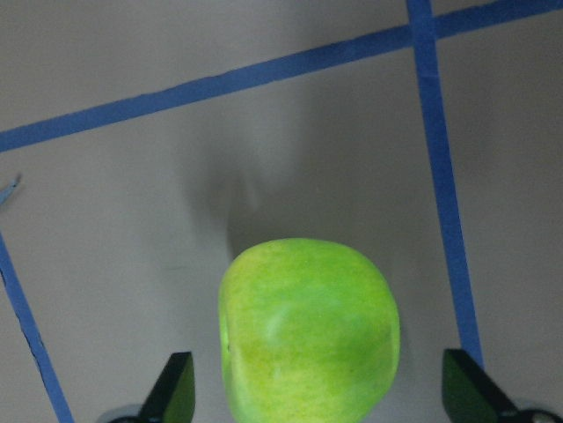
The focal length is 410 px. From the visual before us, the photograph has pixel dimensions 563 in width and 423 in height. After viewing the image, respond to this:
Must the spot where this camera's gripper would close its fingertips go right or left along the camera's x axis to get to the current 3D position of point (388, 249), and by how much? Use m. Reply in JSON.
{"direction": "right", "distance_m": 0.041}

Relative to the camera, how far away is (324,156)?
0.201 metres

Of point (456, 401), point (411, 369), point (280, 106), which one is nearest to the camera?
point (456, 401)

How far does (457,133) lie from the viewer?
7.66 inches

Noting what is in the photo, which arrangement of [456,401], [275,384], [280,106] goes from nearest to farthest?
1. [456,401]
2. [275,384]
3. [280,106]

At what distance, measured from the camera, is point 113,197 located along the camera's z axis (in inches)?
8.43

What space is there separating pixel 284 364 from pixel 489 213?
0.126 meters

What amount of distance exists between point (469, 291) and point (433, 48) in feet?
0.398

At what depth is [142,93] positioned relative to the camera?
7.90 inches

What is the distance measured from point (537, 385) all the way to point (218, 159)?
210 millimetres

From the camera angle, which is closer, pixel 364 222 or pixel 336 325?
pixel 336 325

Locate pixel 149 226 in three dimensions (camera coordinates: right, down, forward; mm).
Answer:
(-71, 7, 216)

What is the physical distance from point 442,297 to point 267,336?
107 millimetres

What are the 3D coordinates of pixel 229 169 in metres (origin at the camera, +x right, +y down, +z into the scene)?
(-0.028, -0.022, 0.206)

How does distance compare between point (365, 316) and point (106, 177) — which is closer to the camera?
point (365, 316)

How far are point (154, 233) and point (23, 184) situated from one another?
0.074m

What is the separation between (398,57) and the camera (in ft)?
0.620

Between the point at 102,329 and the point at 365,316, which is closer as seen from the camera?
the point at 365,316

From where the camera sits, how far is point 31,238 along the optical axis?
0.730ft

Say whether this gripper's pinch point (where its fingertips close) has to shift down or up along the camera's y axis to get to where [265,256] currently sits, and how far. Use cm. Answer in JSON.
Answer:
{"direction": "up", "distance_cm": 3.9}

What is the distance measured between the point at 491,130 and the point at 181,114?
0.149 meters

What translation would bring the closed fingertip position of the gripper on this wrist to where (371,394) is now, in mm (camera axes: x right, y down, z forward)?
(23, 16, 6)

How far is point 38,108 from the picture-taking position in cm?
20.5

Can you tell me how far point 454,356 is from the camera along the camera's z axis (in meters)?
0.136

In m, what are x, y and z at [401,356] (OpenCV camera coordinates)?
(0.064, 0.078, 0.223)

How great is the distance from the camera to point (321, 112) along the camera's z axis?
0.645ft

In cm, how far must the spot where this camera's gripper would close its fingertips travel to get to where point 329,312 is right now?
2.0
